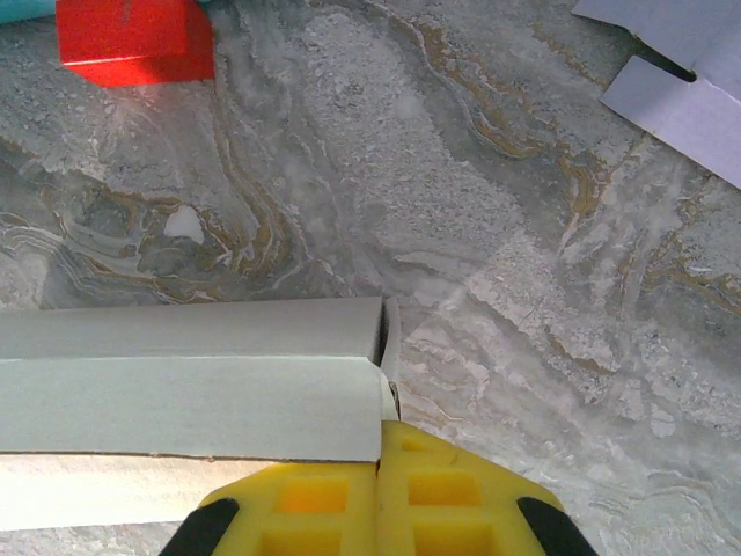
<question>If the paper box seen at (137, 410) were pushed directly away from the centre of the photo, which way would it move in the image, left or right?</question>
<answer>left</answer>
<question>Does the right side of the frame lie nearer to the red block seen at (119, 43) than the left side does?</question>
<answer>no</answer>
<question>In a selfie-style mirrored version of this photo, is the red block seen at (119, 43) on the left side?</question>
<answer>no</answer>
